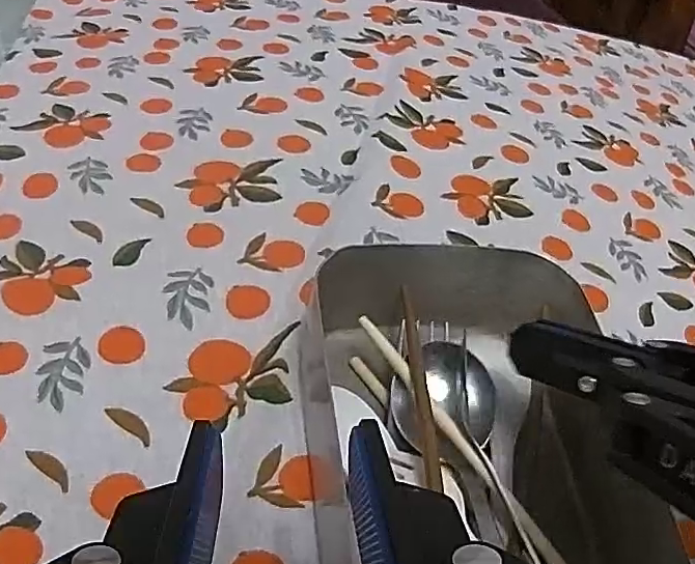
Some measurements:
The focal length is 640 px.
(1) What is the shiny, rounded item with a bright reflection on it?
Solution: It is the bowl of a metal spoon.
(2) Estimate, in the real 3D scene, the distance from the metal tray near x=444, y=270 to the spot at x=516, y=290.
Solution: approximately 38 mm
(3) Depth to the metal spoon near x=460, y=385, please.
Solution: approximately 255 mm
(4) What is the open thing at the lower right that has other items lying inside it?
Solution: It is a grey metal container with rounded corners.
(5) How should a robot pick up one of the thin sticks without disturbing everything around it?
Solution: It should pinch the stick gently near its raised end and lift it slowly so it slides free of the other items.
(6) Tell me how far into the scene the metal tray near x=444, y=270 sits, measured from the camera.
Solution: approximately 282 mm
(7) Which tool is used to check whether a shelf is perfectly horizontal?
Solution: A spirit level
